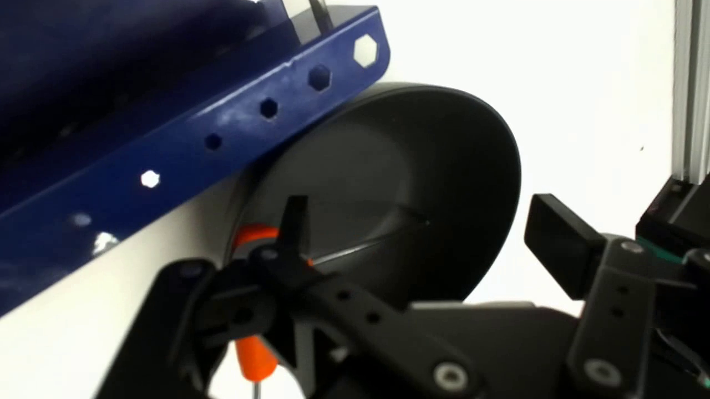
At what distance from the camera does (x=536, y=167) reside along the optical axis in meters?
0.328

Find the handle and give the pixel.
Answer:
[255,358]

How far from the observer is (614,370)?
2.64 inches

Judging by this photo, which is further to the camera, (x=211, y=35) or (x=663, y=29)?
(x=663, y=29)

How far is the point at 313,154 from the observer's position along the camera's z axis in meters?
0.202

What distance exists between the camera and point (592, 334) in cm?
7.5

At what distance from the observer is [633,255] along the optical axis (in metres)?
0.106

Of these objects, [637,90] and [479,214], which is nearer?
[479,214]

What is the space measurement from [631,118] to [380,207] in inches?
12.05

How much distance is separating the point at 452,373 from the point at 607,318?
3.6 cm

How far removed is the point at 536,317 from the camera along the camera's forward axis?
0.289 feet

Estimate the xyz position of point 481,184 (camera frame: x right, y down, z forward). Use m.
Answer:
(0.067, -0.009, 0.219)

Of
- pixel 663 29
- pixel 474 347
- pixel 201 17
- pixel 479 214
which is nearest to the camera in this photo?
pixel 474 347

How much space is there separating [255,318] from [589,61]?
326mm

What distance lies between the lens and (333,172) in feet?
0.705

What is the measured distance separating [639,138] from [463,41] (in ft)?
0.988

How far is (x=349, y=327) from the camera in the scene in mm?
78

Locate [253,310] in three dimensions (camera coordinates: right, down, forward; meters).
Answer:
(-0.026, 0.027, 0.103)

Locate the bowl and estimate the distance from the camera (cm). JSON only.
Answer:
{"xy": [466, 166], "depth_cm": 21.8}
